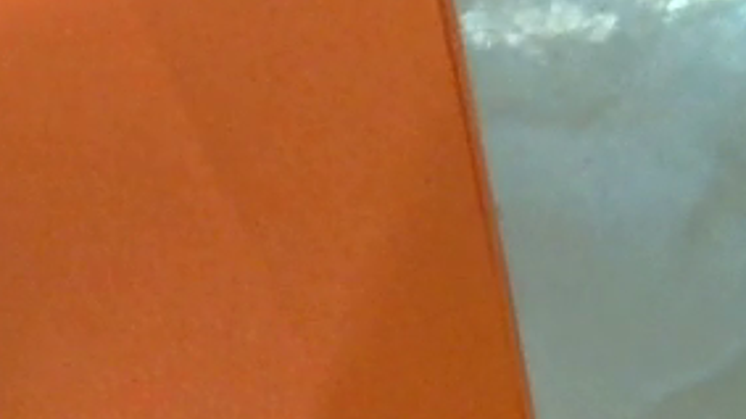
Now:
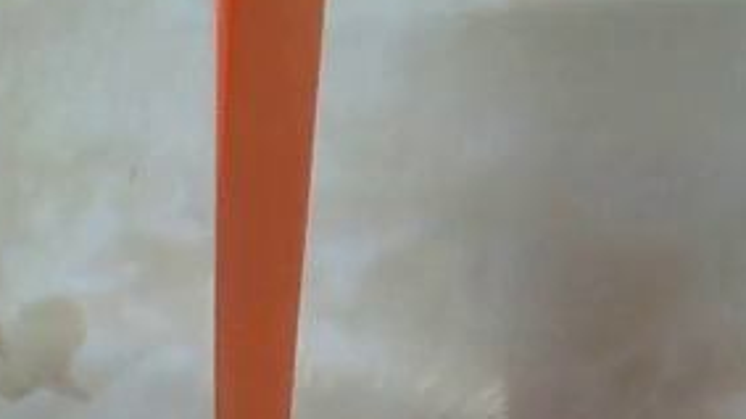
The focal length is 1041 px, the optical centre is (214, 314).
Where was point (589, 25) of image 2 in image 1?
out of view
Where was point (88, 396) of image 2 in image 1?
out of view
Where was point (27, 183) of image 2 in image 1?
out of view
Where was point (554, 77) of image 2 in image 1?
out of view
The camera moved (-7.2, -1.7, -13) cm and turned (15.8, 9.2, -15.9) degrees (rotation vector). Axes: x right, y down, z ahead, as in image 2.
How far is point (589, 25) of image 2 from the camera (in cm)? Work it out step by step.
Match in image 1: out of view, so can't triangulate
Depth ≈ 20.1 cm
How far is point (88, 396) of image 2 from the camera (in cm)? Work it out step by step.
Match in image 1: out of view, so can't triangulate
Depth ≈ 26.7 cm
